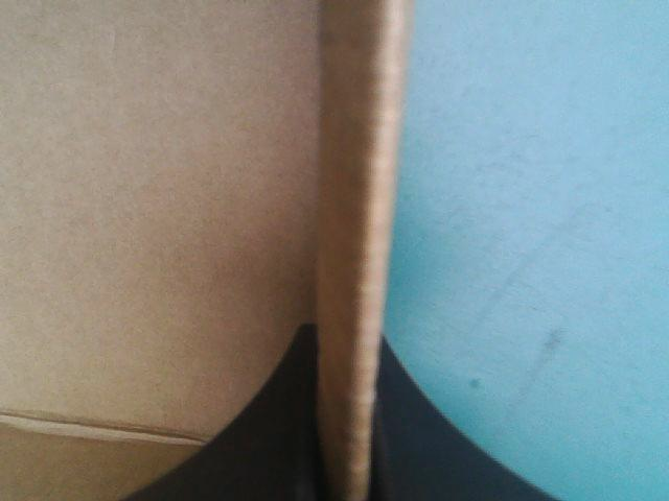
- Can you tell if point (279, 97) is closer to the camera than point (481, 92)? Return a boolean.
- true
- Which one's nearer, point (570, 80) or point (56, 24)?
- point (56, 24)
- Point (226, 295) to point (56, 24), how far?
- 106 mm
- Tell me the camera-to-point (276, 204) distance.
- 180 mm
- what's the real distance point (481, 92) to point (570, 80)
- 33 mm
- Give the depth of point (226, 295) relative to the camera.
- 187 mm
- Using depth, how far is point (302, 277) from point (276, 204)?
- 28 mm
